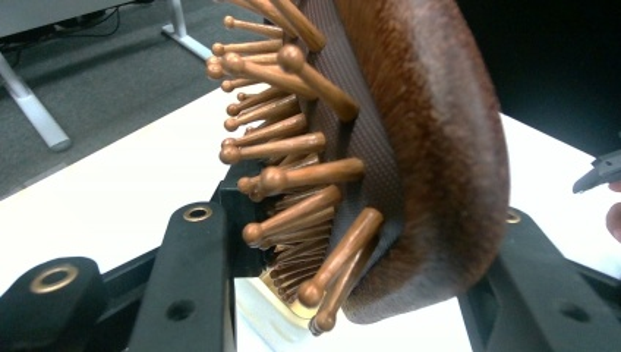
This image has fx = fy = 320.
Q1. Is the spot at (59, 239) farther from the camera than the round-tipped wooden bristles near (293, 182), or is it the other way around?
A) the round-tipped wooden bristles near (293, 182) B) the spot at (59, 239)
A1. B

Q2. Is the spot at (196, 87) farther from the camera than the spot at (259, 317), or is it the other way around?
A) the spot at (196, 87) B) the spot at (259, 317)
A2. A

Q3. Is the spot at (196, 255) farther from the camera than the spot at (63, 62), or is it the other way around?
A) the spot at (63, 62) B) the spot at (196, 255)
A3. A

